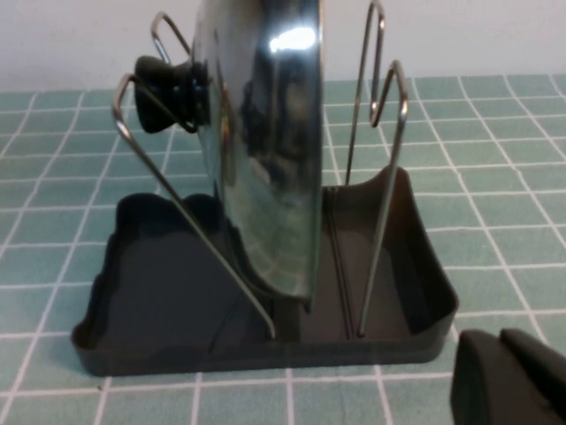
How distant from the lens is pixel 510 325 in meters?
0.378

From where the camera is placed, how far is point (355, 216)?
0.463 meters

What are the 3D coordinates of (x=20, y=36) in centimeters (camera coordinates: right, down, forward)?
(-25.5, -18.4, 53.0)

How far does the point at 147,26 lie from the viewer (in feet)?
1.760

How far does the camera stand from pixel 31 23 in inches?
20.54

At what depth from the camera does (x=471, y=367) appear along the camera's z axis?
105mm

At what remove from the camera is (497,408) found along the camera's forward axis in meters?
0.084

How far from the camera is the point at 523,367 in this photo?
0.096 m

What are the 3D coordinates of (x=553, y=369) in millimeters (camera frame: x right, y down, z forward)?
(48, 26, 95)

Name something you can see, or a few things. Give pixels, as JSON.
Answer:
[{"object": "rack", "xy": [265, 341]}, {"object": "pot lid", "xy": [265, 150]}]

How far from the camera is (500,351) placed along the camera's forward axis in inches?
4.02
